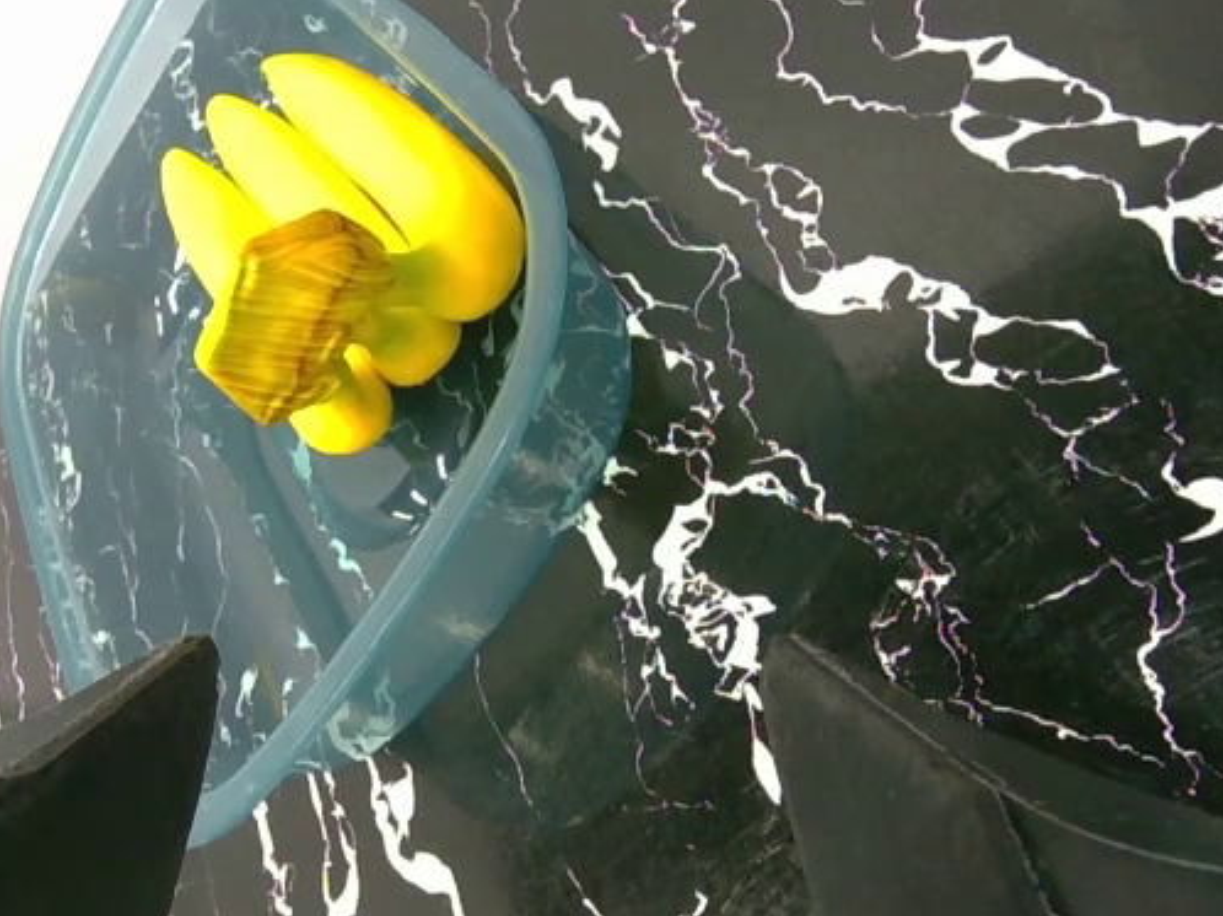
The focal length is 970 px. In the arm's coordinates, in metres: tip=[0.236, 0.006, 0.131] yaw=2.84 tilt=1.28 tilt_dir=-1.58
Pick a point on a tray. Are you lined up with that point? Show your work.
Tray: pixel (440, 624)
Spot straight below the gripper: (837, 718)
Offset right in the picture ≈ -0.084 m
Offset up in the picture ≈ 0.028 m
Picture right, in the arm's axes = (cos(yaw), sin(yaw)) = (cos(2.84), sin(2.84)) = (-0.955, 0.297)
Picture up, in the arm's axes = (-sin(yaw), cos(yaw)) = (-0.297, -0.955)
Move = offset right × picture right + offset up × picture up = -0.084 × (-0.955, 0.297) + 0.028 × (-0.297, -0.955) = (0.072, -0.052) m
Target = tip + move = (0.236, 0.006) + (0.072, -0.052) = (0.308, -0.046) m
Distance to move = √(0.072² + (-0.052)²) = 0.089 m
Lined up (within 0.02 m)? 0.089 ≥ 0.02, so no
